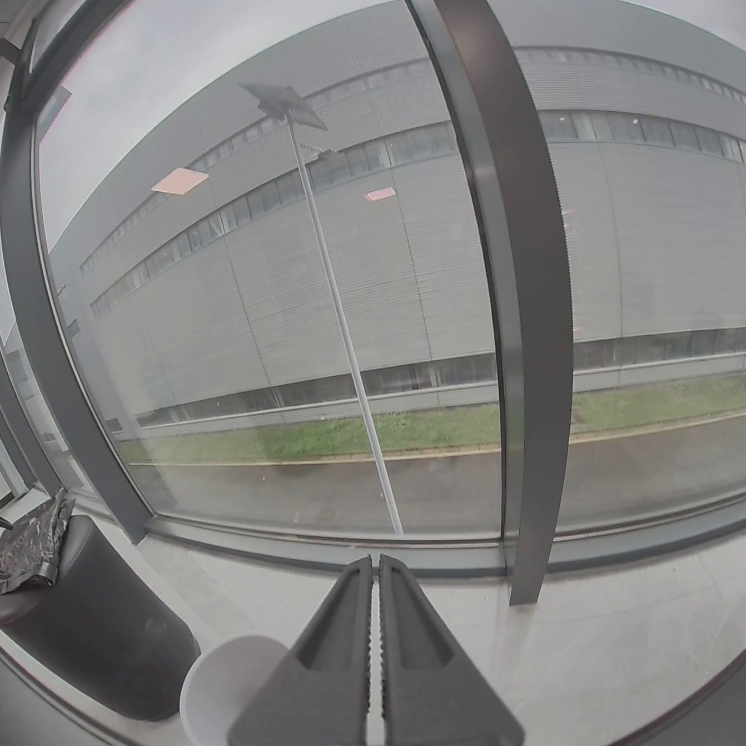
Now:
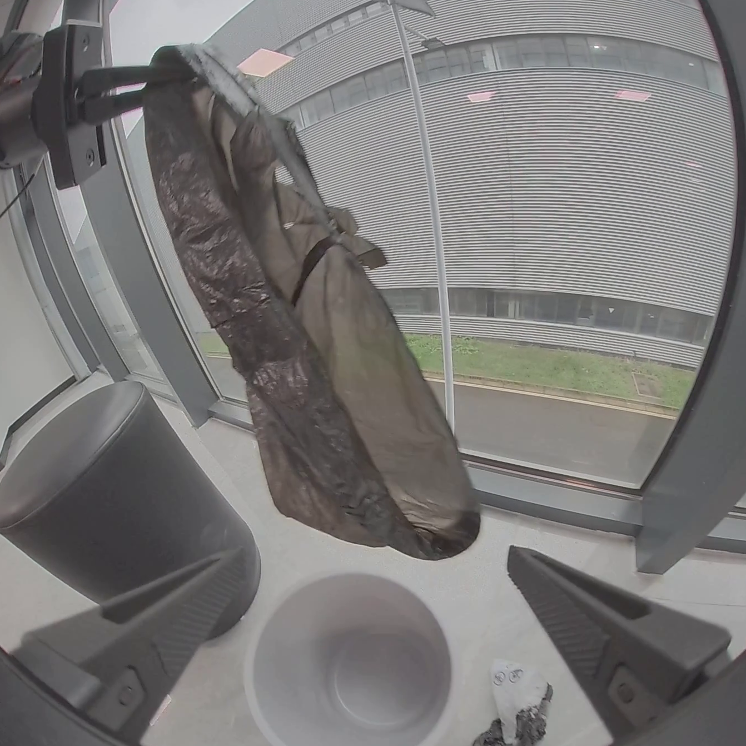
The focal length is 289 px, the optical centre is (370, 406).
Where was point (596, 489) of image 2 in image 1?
[467, 545]
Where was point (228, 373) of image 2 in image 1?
[155, 485]
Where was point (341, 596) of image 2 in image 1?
[247, 657]
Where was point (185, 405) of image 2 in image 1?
[122, 523]
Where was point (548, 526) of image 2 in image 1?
[428, 583]
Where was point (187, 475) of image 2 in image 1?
[130, 583]
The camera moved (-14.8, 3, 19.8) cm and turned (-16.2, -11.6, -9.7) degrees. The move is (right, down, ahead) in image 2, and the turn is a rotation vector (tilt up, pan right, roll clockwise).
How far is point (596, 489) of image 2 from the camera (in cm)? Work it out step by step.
Match in image 1: (467, 545)
Lens distortion: too large to triangulate
Estimated depth ≈ 50.6 cm
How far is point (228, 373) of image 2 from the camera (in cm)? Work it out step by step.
Match in image 1: (155, 485)
Lens distortion: too large to triangulate
Estimated depth ≈ 103.8 cm
